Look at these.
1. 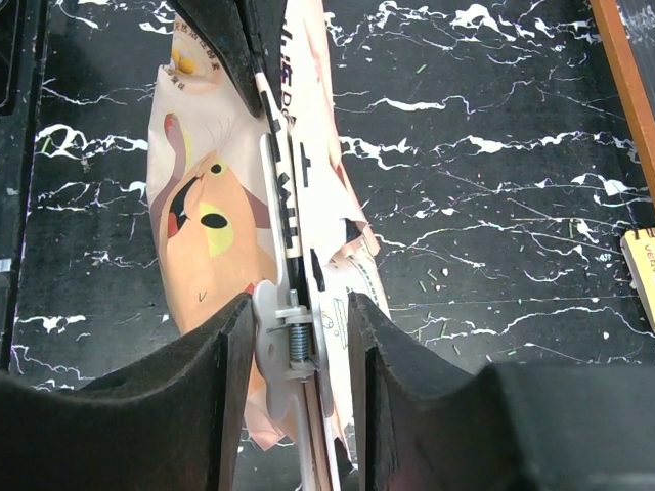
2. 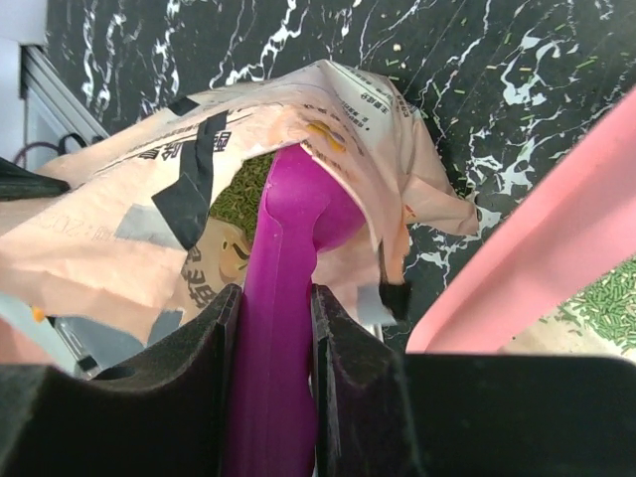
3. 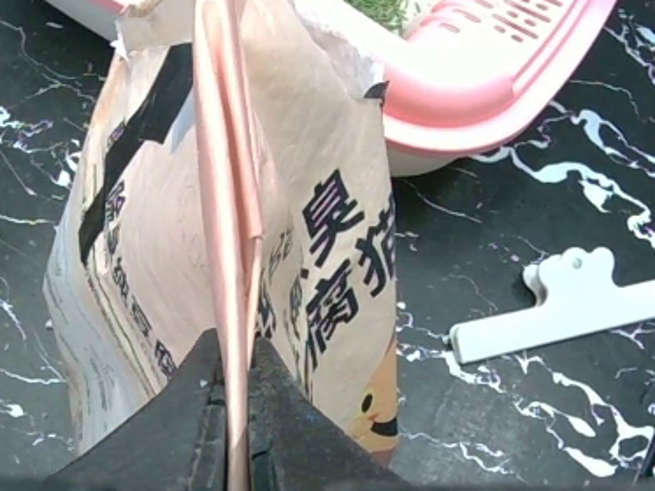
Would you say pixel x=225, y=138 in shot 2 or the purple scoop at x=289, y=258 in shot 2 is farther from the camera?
Pixel x=225, y=138 in shot 2, I'd say.
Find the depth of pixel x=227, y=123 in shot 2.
I'd estimate 19.4 centimetres.
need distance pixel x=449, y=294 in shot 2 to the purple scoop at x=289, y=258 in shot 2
Approximately 14.0 centimetres.
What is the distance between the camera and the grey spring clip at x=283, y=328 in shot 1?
The camera is 15.2 centimetres from the grey spring clip at x=283, y=328 in shot 1.
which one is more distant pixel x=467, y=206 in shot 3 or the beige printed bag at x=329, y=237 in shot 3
Pixel x=467, y=206 in shot 3 is the more distant one.
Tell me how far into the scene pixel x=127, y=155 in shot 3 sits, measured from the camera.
17.6 centimetres.
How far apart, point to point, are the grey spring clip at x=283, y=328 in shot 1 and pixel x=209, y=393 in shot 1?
approx 6.3 centimetres
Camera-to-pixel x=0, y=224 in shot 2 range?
18.9 centimetres or so.
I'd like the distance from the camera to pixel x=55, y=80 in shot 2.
About 61.7 centimetres from the camera.
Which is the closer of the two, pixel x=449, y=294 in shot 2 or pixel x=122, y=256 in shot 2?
Pixel x=122, y=256 in shot 2 is the nearer one.
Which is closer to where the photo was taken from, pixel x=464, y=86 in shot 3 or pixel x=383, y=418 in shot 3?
The nearer one is pixel x=383, y=418 in shot 3.
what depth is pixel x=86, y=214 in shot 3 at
It's roughly 18.8 centimetres from the lens.
